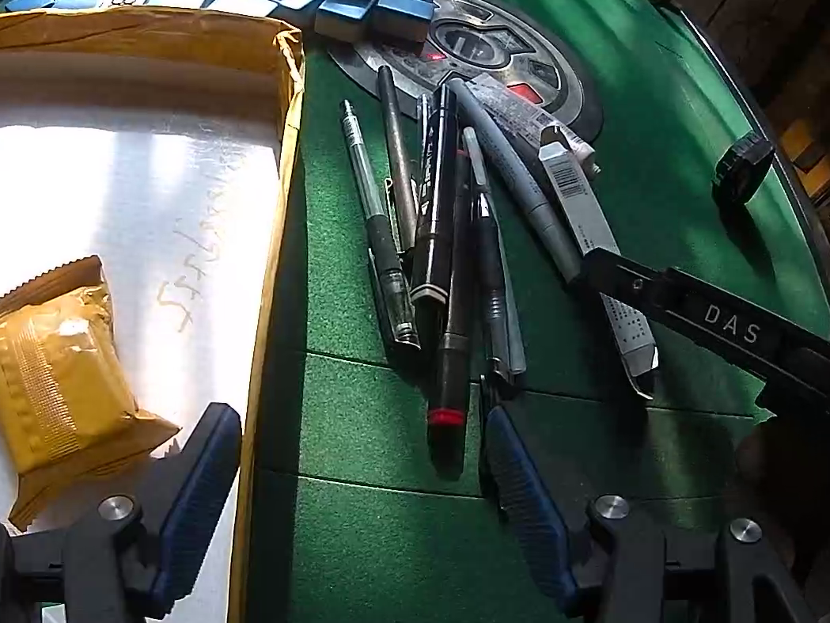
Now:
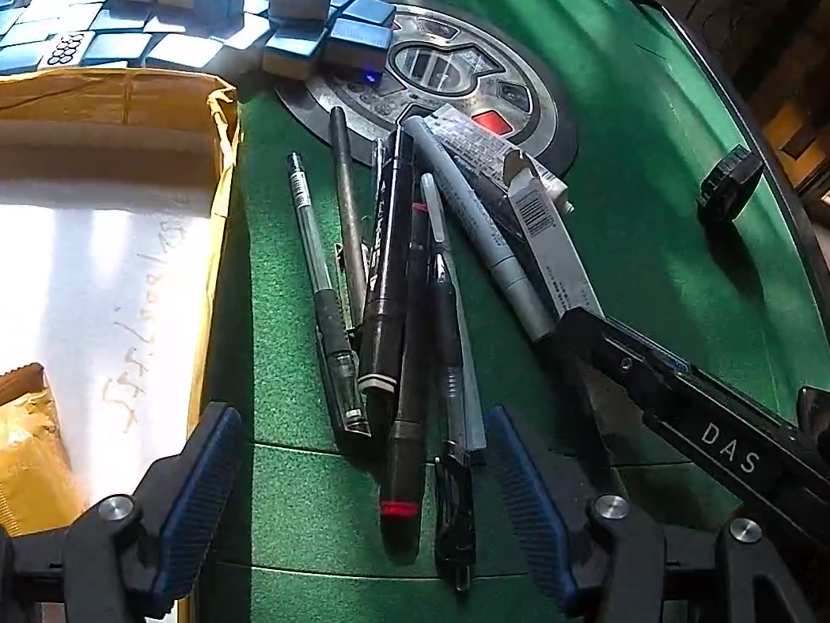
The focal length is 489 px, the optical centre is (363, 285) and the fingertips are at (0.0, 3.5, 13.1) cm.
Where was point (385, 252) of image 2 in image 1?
[435, 184]
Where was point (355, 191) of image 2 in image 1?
[403, 137]
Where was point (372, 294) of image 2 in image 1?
[423, 218]
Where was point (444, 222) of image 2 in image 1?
[485, 169]
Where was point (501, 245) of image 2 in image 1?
[537, 193]
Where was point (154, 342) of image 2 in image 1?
[213, 250]
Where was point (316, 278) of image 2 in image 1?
[369, 205]
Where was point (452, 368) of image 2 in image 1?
[496, 291]
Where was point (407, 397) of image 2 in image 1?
[457, 313]
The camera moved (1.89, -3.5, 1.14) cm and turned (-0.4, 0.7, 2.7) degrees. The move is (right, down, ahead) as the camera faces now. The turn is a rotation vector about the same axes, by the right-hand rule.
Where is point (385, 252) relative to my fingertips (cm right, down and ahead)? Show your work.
Same point in image 1: (435, 184)
Lens distortion: small
Without the rotation = (435, 184) rotated by (0.4, -0.7, -2.7) degrees = (424, 177)
Shift in y = 177 - 252 = -75 px
Pixels from centre = 177 - 285 = -108 px
Depth = (focal length * move down - pixels from centre * move ahead) / shift = (489 * (-3.5) - (-108) * 1.14) / (-75) = (-1711.5 - (-123.12)) / (-75) = -1588.38 / (-75) = 21.2 cm
Right of the camera = (x - centre x) * depth / focal length = (385 - 363) * 21.2 / 489 = 1.0 cm
Down from the camera = (y - centre y) * depth / focal length = (252 - 285) * 21.2 / 489 = -1.4 cm
From the fingertips = (right, down, depth) - fingertips = (1.0, -1.4, 21.2) - (0.0, 3.5, 13.1) = (1.0, -4.9, 8.1) cm
If I closed now, would that point be between the fingertips? no
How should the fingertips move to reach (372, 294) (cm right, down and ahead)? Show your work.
Same point in image 1: (423, 218)
Lens distortion: small
Without the rotation = (423, 218) rotated by (0.4, -0.7, -2.7) degrees = (414, 212)
Shift in y = 212 - 294 = -82 px
Pixels from centre = 212 - 285 = -73 px
Depth = (focal length * move down - pixels from centre * move ahead) / shift = (489 * (-3.5) - (-73) * 1.14) / (-82) = (-1711.5 - (-83.22)) / (-82) = -1628.28 / (-82) = 19.9 cm
Right of the camera = (x - centre x) * depth / focal length = (372 - 363) * 19.9 / 489 = 0.4 cm
Down from the camera = (y - centre y) * depth / focal length = (294 - 285) * 19.9 / 489 = 0.4 cm
From the fingertips = (right, down, depth) - fingertips = (0.4, 0.4, 19.9) - (0.0, 3.5, 13.1) = (0.4, -3.1, 6.8) cm
If I closed now, would that point be between the fingertips? no
